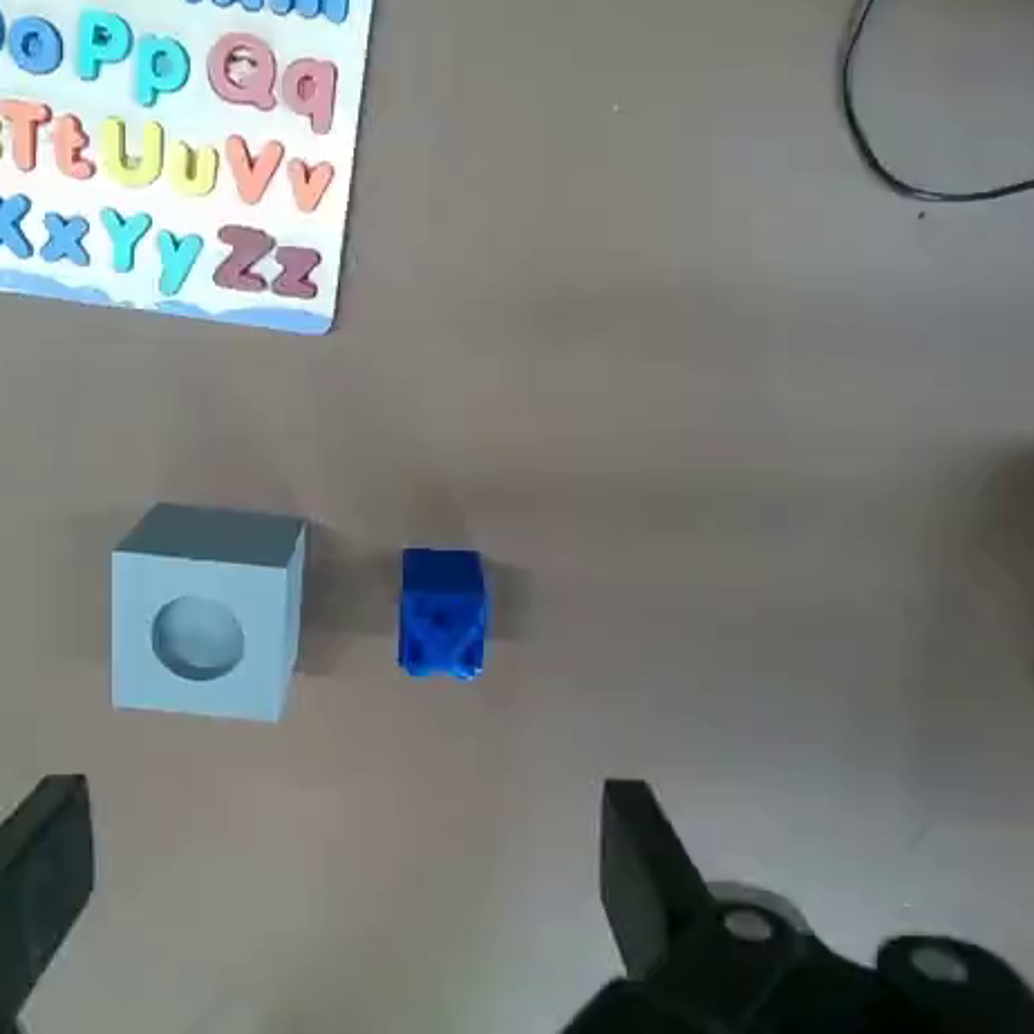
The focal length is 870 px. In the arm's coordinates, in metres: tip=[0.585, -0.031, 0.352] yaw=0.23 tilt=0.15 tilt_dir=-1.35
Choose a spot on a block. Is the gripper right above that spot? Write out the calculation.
Block: pixel (207, 580)
Going straight down, the gripper lands at: (394, 426)
Error right in the picture ≈ -0.095 m
Error up in the picture ≈ -0.066 m
Picture right, in the arm's axes = (cos(yaw), sin(yaw)) = (cos(0.23), sin(0.23)) = (0.974, 0.228)
Picture up, in the arm's axes = (-sin(yaw), cos(yaw)) = (-0.228, 0.974)
Move = error right * picture right + error up * picture up = -0.095 * (0.974, 0.228) + (-0.066) * (-0.228, 0.974) = (-0.077, -0.086) m
New position = tip + move = (0.585, -0.031) + (-0.077, -0.086) = (0.508, -0.117) m
Distance to move = sqrt((-0.077)^2 + (-0.086)^2) = 0.115 m
Lined up (within 0.02 m)? 0.115 >= 0.02, so no
